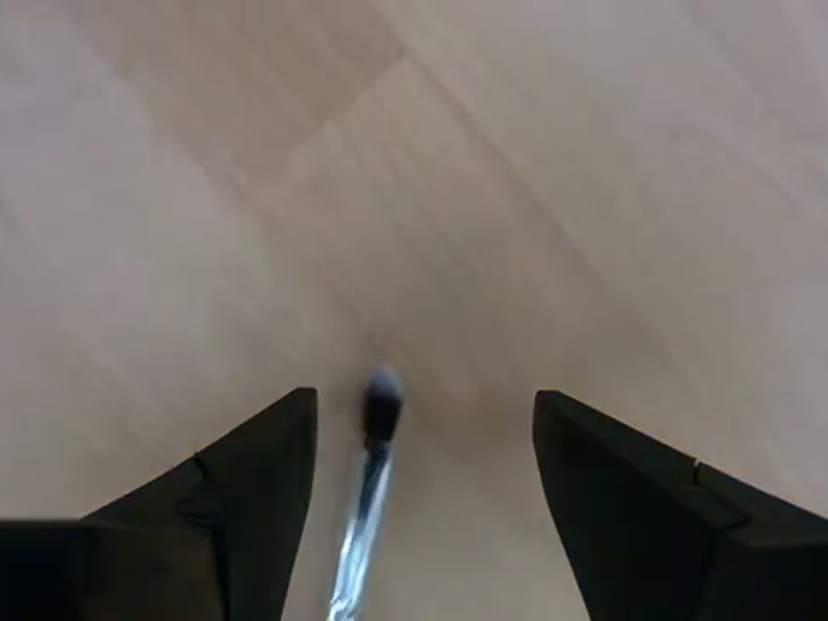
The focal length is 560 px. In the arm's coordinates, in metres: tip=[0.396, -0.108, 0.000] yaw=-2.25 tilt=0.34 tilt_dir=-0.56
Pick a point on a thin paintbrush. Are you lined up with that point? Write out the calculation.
Thin paintbrush: at (368, 475)
Where the gripper would land: (423, 408)
Gap right in the image ≈ -0.011 m
Gap up in the image ≈ -0.014 m
Image right, in the arm's axes = (cos(yaw), sin(yaw)) = (cos(-2.25), sin(-2.25)) = (-0.628, -0.778)
Image up, in the arm's axes = (-sin(yaw), cos(yaw)) = (0.778, -0.628)
Move = gap right × image right + gap up × image up = -0.011 × (-0.628, -0.778) + (-0.014) × (0.778, -0.628) = (-0.004, 0.017) m
New position = tip + move = (0.396, -0.108) + (-0.004, 0.017) = (0.392, -0.091) m
Distance to move = √((-0.004)² + 0.017²) = 0.017 m
Lined up (within 0.02 m)? 0.017 < 0.02, so yes
